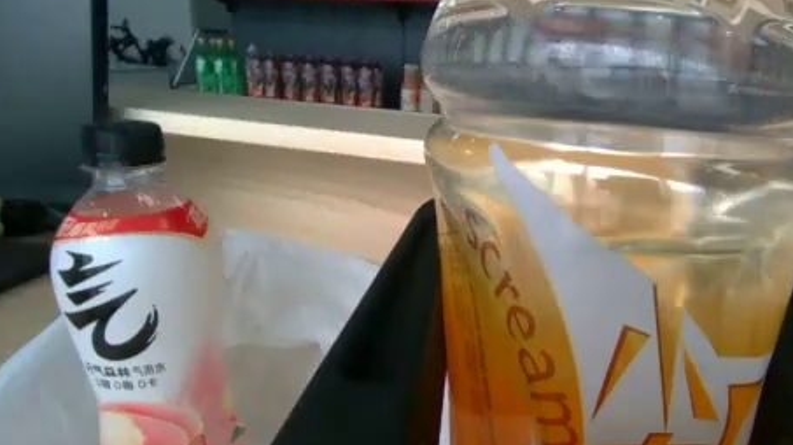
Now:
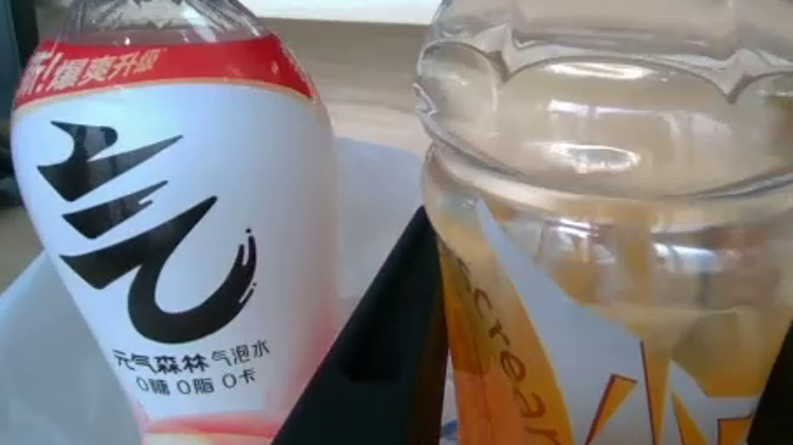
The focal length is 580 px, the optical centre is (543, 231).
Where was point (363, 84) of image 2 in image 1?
[346, 188]
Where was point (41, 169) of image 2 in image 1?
[59, 272]
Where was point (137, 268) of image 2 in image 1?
[97, 320]
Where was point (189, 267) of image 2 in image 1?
[122, 321]
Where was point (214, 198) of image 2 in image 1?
[136, 289]
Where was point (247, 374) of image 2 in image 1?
[152, 381]
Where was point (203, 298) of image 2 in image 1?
[128, 338]
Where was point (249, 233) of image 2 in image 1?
[154, 307]
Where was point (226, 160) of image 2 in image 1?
[143, 271]
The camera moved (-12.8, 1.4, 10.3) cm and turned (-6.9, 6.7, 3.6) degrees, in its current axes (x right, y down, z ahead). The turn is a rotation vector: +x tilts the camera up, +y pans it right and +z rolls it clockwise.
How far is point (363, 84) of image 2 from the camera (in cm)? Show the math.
In image 1: (346, 188)
Lens distortion: small
With the camera's turn undone = (346, 188) rotated by (6.9, -6.7, -3.6) degrees = (258, 128)
Shift in x = 258 - 363 = -105 px
Pixels from centre = 258 - 543 = -285 px
Depth = (focal length × move right - pixels from centre × move ahead) / shift = (580 × (-12.8) - (-285) × 10.3) / (-105) = (-7424 - (-2935.5)) / (-105) = -4488.5 / (-105) = 42.7 cm
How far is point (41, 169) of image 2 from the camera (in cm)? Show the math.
In image 1: (59, 272)
Lens distortion: small
With the camera's turn undone = (59, 272) rotated by (6.9, -6.7, -3.6) degrees = (-64, 239)
Shift in x = -64 - 41 = -105 px
Pixels from centre = -64 - 543 = -607 px
Depth = (focal length × move right - pixels from centre × move ahead) / shift = (580 × (-12.8) - (-607) × 10.3) / (-105) = (-7424 - (-6252.1)) / (-105) = -1171.9 / (-105) = 11.2 cm
